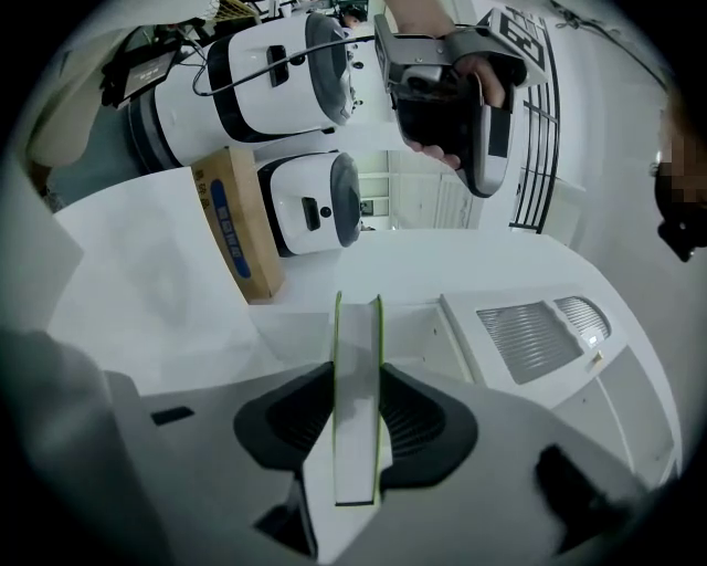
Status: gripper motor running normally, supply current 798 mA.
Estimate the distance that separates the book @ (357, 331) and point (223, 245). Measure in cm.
70.4 cm

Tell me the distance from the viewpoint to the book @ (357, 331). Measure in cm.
10.9 cm

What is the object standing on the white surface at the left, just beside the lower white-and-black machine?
A cardboard box

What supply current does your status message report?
The reported supply current is 798 mA.

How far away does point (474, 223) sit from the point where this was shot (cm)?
166.2 cm

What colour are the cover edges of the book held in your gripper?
The cover edges are yellow-green.

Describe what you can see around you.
My gripper is holding a book upright over a white unit with an open compartment. Beyond it are rounded white-and-black machines, and a hand is holding a gripper-like device near the top. Part of another person is visible at the right edge.

